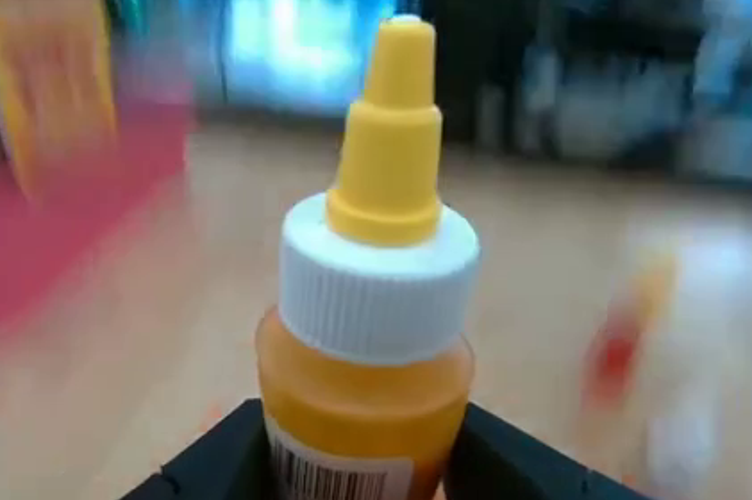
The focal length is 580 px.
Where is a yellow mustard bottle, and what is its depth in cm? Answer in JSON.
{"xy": [367, 361], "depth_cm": 7.6}
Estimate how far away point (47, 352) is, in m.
0.26
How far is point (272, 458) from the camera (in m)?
0.09
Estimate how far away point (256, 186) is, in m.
0.40
